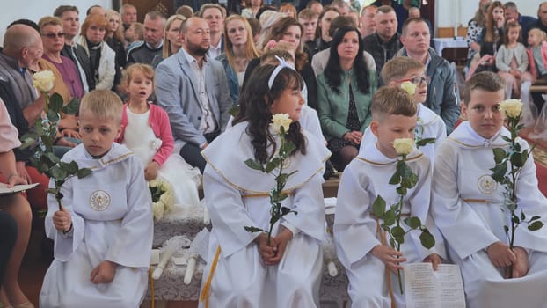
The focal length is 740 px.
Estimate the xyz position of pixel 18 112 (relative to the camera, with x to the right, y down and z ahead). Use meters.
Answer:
(-1.52, -0.25, 4.41)

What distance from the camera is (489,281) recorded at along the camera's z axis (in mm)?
3236

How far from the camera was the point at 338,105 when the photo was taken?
18.1 feet

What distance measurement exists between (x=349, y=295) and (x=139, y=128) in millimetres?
2102

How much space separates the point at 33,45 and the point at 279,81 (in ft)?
7.00

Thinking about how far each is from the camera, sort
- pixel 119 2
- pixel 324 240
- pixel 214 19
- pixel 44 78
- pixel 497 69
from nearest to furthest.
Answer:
pixel 44 78 → pixel 324 240 → pixel 214 19 → pixel 497 69 → pixel 119 2

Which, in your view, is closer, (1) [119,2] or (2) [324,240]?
(2) [324,240]

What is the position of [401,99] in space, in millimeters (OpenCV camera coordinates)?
(583, -250, 3365)

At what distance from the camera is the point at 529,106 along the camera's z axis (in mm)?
9797

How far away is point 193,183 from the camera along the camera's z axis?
4754mm

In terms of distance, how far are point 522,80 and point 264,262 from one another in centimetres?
771

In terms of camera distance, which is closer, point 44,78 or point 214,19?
point 44,78

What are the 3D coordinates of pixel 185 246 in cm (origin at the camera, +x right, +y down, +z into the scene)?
(-46, 49, 388)

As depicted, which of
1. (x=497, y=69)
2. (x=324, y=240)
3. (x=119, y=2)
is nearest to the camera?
(x=324, y=240)

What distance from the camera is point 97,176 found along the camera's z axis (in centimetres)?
345

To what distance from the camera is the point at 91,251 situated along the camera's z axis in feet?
11.2

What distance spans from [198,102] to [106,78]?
67.8 inches

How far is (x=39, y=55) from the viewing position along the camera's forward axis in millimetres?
4984

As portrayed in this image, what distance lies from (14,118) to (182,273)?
5.15 feet

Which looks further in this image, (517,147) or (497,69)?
(497,69)

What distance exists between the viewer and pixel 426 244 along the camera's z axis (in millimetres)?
3121

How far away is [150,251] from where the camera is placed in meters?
3.51

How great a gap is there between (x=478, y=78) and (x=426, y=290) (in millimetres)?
1085
